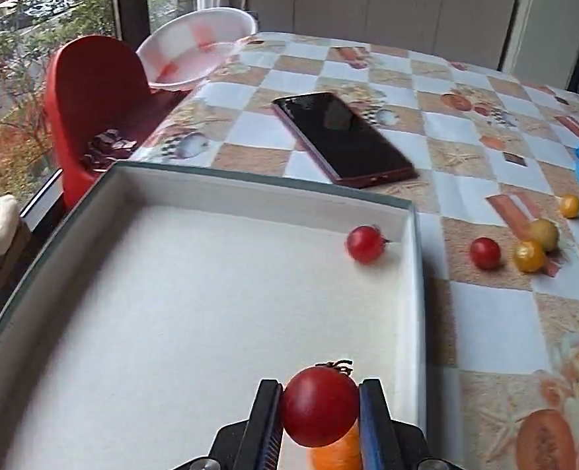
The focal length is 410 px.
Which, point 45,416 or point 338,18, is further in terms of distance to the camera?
point 338,18

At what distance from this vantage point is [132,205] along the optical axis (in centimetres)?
28.4

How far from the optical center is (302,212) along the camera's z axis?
268 mm

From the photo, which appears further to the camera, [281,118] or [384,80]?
[384,80]

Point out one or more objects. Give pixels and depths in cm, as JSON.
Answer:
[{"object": "red chair", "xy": [89, 100], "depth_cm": 80.3}, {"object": "white floor", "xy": [185, 298], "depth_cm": 22.4}, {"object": "small red tomato", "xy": [365, 243], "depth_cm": 24.0}, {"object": "white basin", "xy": [195, 51], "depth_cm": 126.0}]

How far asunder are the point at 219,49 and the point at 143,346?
48.92 inches

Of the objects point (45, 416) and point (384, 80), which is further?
point (384, 80)

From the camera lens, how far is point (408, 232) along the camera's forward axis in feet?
0.79

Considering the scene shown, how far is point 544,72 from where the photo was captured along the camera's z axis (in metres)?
1.29

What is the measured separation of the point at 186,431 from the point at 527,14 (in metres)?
1.65

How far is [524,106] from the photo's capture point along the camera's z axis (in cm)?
48.7

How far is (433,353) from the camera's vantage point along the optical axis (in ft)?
0.67

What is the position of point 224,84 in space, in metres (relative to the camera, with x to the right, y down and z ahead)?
(-0.077, -0.177, 0.452)

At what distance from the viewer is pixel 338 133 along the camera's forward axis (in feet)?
1.19

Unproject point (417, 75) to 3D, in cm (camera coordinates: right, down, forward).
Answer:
(17.3, -22.9, 52.3)

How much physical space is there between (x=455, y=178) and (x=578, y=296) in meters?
0.15

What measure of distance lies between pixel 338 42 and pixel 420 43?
41.70 inches

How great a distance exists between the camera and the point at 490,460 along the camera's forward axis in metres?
0.16
